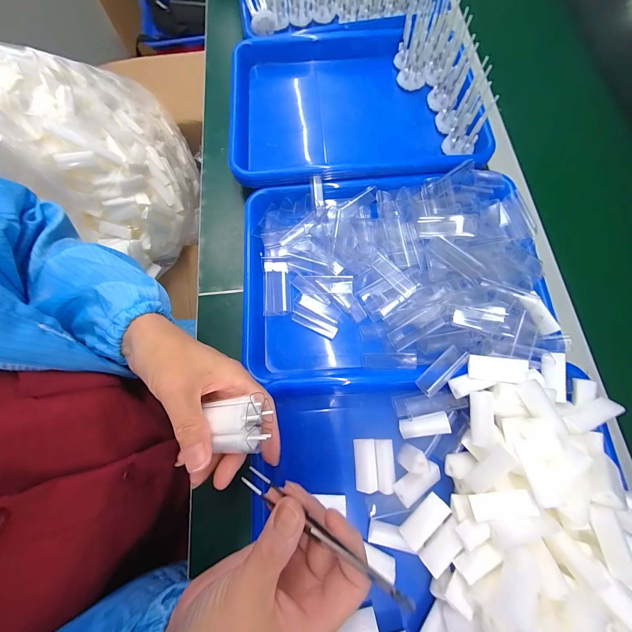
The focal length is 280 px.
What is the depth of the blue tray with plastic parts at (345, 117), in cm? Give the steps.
Edge pixels: (228, 151), (490, 128)
Real size ≈ 36.8 cm
Size in pixels = sqrt((490 - 228)^2 + (151 - 128)^2) = 263 px
Distance from the camera = focal length * real size / size in pixels = 280 * 36.8 / 263 = 39.2 cm
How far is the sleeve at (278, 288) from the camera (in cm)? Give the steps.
Edge pixels: (276, 261), (277, 315)
Real size ≈ 6.5 cm
Size in pixels = sqrt((277 - 276)^2 + (315 - 261)^2) = 54 px
Distance from the camera = focal length * real size / size in pixels = 280 * 6.5 / 54 = 33.7 cm
